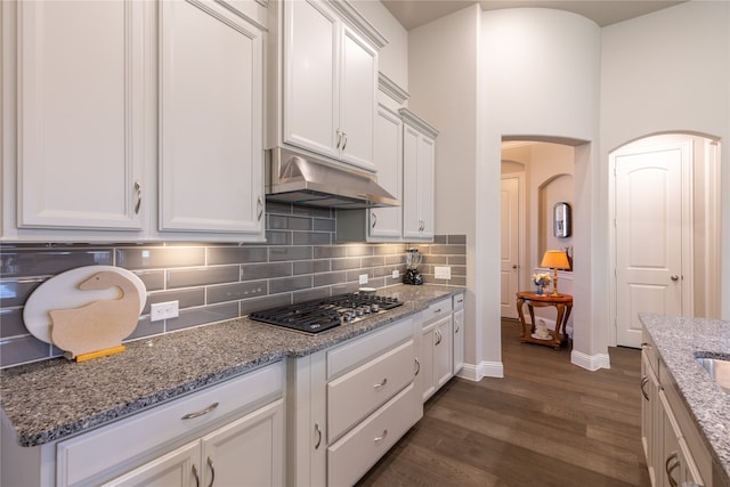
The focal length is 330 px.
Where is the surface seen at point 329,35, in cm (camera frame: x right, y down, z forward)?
(-21, -122, 192)

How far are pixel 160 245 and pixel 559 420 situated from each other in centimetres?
295

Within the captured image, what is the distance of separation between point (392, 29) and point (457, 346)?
328 cm

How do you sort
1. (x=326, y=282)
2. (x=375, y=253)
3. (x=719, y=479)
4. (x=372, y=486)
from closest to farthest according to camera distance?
(x=719, y=479)
(x=372, y=486)
(x=326, y=282)
(x=375, y=253)

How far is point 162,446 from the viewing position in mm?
1000

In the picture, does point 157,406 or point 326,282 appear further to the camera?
point 326,282

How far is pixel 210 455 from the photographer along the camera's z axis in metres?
1.11

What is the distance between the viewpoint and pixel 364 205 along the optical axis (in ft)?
7.37

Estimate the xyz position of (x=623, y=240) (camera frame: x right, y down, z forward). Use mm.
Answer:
(3382, -45, 4277)

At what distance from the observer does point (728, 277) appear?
318cm

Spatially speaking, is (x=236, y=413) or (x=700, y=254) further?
(x=700, y=254)

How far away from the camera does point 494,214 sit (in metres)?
3.34

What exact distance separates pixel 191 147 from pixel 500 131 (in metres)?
3.04

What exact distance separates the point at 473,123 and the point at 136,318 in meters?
3.16

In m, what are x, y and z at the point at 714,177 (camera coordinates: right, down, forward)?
(3.87, -0.73, 3.61)

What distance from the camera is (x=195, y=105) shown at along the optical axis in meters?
1.34

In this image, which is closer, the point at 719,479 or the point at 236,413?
the point at 719,479

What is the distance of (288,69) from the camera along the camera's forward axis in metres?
1.64

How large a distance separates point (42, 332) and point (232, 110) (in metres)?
1.12

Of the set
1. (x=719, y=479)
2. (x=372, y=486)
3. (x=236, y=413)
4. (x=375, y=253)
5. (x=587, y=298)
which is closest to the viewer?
(x=719, y=479)

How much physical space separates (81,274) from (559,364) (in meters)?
4.23

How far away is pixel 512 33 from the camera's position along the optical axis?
3350 mm

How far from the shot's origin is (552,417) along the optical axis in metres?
2.54
